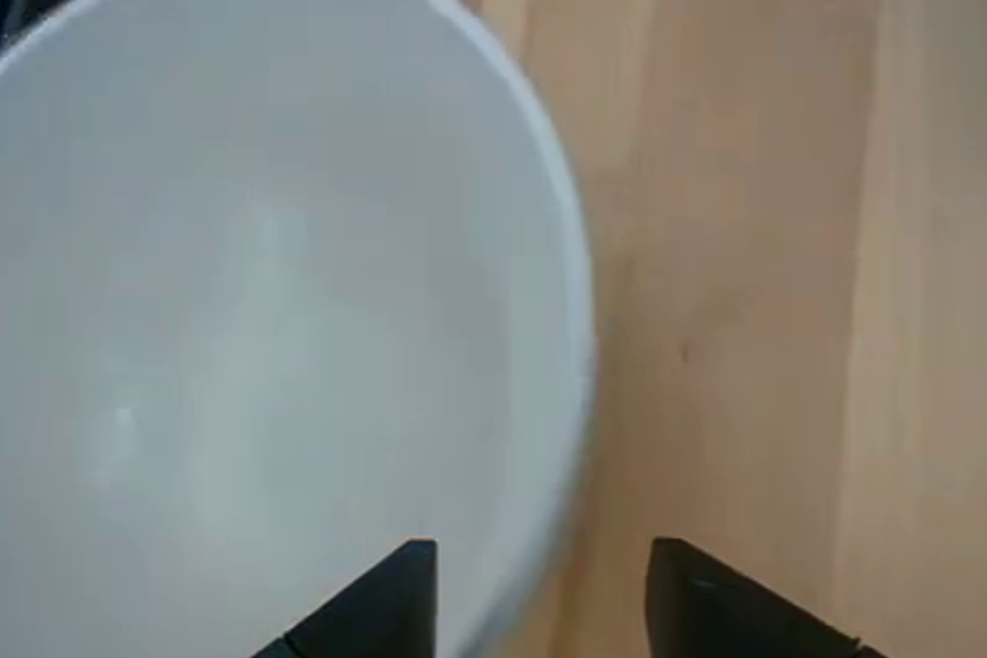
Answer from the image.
> How far should the end effector advance along its axis to be level with the white bowl at [205, 352]? Answer in a sentence.
The gripper's remaining advance to be level with the white bowl at [205, 352] is 0.08m.
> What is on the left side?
It is a white bowl, partly out of view.
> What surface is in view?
It is a light brown wooden surface.
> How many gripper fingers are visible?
Two dark gripper fingers are visible.
